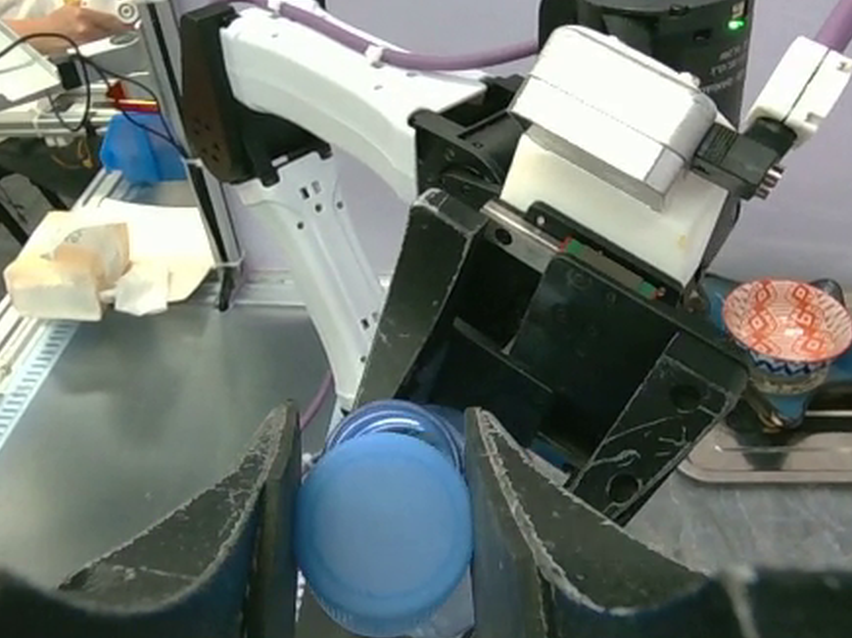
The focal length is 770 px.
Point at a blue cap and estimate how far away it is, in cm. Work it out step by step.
Location: (384, 517)
Endpoints: (383, 433), (383, 637)
Size in pixels = 637 - 433 = 204 px
Physical size ≈ 3.0 cm
Depth = focal length * physical size / size in pixels = 770 * 3.0 / 204 = 11.3 cm
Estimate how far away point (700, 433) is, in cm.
19.9
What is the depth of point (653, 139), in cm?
17.0
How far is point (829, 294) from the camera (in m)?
0.777
